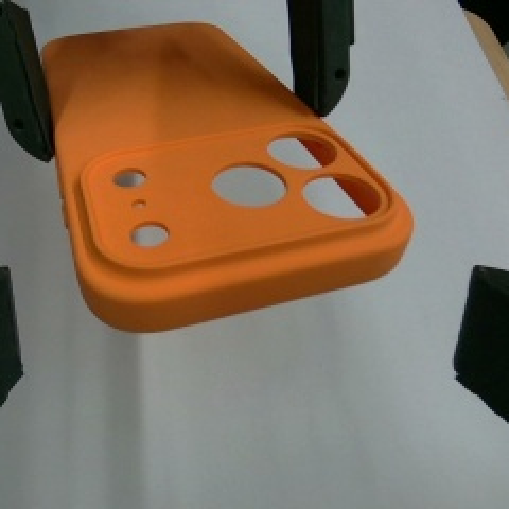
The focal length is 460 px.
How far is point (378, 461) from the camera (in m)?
0.224
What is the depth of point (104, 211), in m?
0.100
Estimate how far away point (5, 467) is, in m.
0.165
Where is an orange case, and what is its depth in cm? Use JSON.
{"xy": [170, 109], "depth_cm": 13.5}
